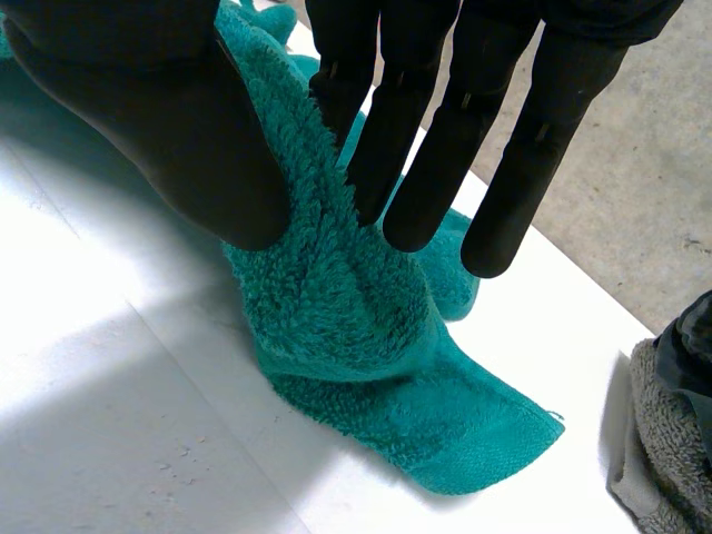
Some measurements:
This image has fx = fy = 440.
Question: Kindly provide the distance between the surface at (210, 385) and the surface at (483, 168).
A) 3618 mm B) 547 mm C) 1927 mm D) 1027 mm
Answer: B) 547 mm

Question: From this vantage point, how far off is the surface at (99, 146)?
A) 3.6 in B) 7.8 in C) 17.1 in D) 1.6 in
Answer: B) 7.8 in

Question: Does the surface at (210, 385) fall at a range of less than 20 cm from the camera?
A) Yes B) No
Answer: A) Yes

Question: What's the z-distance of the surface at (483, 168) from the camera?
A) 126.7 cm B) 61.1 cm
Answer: B) 61.1 cm

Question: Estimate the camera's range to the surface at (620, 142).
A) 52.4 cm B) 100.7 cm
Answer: A) 52.4 cm

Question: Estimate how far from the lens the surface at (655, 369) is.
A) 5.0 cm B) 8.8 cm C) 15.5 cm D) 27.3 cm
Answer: D) 27.3 cm

